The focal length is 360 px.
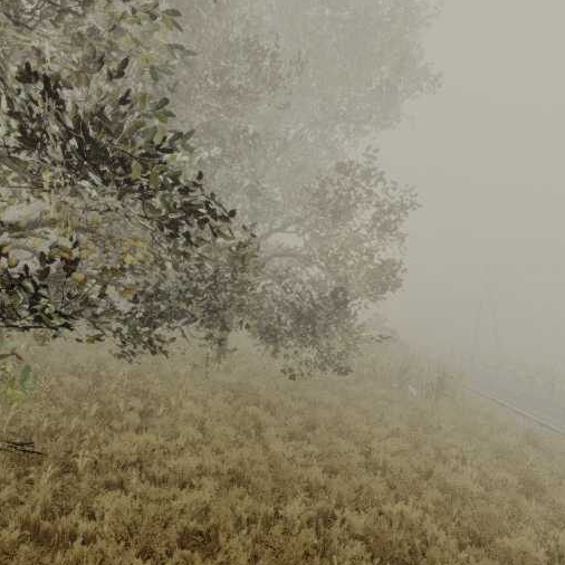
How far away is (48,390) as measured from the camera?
333 inches

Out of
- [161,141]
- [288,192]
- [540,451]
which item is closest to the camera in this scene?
[161,141]

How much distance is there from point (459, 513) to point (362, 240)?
8.00 meters

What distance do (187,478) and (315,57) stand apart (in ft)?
46.0

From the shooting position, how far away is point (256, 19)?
34.4 ft

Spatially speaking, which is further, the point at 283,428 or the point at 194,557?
the point at 283,428

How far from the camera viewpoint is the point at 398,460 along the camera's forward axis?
7669 millimetres

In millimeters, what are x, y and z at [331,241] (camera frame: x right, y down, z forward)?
(1672, -1377, 12198)

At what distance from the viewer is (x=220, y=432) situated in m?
7.99

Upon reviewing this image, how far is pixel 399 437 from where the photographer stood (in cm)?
1048

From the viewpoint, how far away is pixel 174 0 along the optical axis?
886 cm

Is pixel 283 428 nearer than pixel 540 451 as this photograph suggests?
Yes

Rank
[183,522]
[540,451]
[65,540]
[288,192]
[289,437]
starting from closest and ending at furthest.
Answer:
[65,540] → [183,522] → [289,437] → [540,451] → [288,192]

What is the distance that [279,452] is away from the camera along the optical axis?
24.3 ft

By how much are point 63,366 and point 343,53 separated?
15.0 m

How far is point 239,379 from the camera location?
1354cm

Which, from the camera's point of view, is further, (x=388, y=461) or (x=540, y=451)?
(x=540, y=451)

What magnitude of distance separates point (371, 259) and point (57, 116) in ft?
34.7

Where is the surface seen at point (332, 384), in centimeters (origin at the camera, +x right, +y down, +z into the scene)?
(212, 434, 1510)

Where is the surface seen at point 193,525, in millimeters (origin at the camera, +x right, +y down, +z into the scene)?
(-1257, 3460, 5083)

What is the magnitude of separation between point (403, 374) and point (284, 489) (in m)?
12.2

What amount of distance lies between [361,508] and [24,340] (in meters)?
12.7

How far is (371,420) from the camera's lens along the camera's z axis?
1119 centimetres
